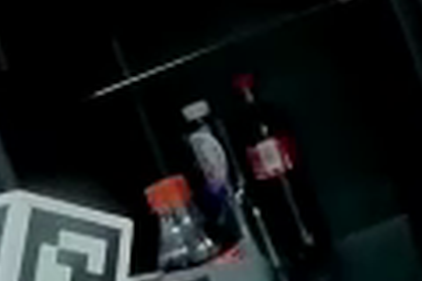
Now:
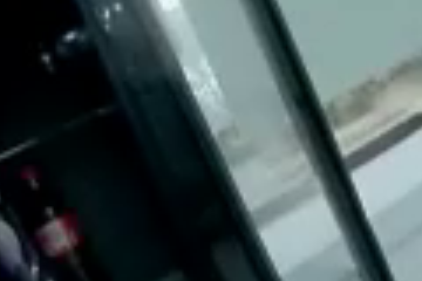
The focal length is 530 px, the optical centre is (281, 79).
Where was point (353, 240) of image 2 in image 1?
out of view
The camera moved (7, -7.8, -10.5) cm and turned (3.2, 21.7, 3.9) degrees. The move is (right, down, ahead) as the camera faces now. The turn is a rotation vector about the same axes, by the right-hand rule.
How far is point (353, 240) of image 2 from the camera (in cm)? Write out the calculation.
In image 1: out of view, so can't triangulate
Depth: about 81.5 cm
